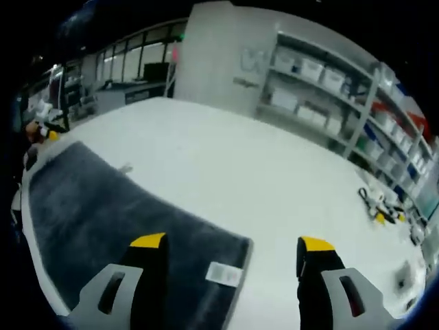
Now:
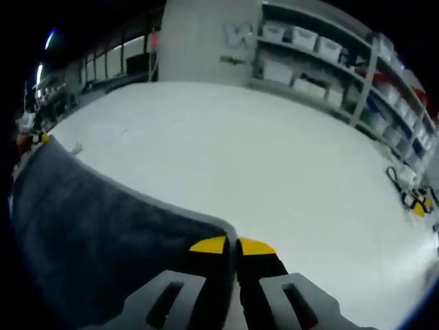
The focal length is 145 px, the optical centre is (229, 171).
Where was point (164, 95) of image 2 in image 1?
[196, 121]
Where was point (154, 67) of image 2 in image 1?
[172, 80]
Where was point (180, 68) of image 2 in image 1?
[195, 84]
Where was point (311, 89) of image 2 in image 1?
[313, 116]
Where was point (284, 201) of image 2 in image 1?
[275, 198]
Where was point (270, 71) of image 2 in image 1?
[278, 97]
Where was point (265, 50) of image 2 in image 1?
[275, 77]
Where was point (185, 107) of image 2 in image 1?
[217, 136]
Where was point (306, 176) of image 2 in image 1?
[289, 188]
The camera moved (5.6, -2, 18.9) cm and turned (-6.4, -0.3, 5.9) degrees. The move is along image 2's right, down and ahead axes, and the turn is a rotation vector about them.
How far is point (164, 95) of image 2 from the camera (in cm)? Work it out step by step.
Same point in image 1: (196, 121)
Lens distortion: too large to triangulate
Depth ≈ 43.4 cm
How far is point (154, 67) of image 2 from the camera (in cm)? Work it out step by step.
Same point in image 1: (172, 80)
Lens distortion: too large to triangulate
Depth ≈ 177.9 cm
